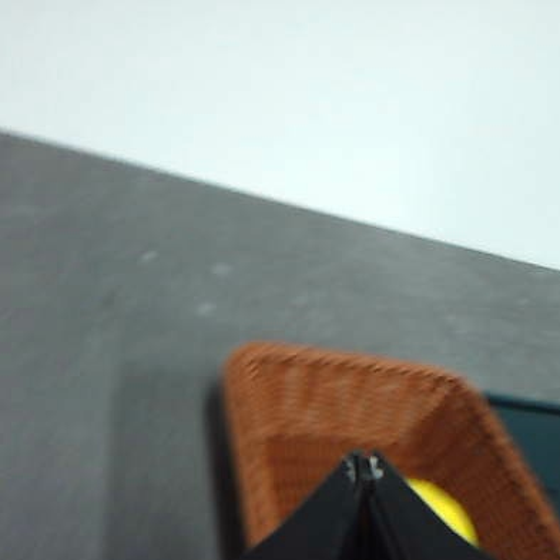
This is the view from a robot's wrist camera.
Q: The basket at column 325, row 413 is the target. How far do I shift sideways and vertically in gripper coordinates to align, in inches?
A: left: 1.1 / down: 5.4
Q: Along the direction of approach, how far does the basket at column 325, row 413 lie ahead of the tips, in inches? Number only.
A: 11.7
